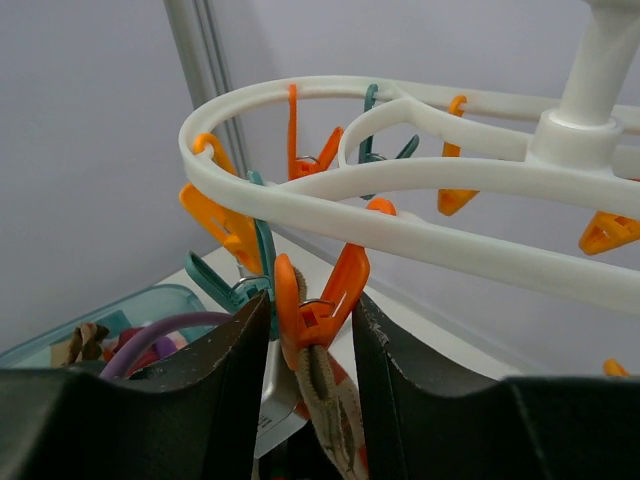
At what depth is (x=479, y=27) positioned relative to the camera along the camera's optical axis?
1.460 ft

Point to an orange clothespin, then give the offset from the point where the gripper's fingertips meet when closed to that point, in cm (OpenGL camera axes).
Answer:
(318, 327), offset (0.3, -0.8, 1.5)

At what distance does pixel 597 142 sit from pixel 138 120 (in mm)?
824

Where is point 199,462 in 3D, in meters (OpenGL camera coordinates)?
(-0.020, -0.036, -0.064)

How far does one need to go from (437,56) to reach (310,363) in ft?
1.570

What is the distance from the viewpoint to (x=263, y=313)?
0.128 meters

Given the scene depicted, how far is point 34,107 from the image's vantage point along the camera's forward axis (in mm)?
661

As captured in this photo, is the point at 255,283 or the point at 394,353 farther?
the point at 255,283

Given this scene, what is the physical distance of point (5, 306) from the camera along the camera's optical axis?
2.449 ft

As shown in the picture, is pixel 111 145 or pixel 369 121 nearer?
pixel 369 121

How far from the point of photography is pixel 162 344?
640 mm

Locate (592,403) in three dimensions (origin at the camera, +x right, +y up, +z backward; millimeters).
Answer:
(23, -14, -33)

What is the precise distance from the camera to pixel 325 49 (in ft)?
2.052

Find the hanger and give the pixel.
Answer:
[400, 185]

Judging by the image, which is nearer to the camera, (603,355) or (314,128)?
(603,355)

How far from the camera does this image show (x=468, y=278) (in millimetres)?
636

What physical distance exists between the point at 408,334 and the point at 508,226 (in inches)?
19.61

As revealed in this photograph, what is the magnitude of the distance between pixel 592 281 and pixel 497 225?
1.573ft

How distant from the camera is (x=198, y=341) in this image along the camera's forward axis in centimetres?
9.3
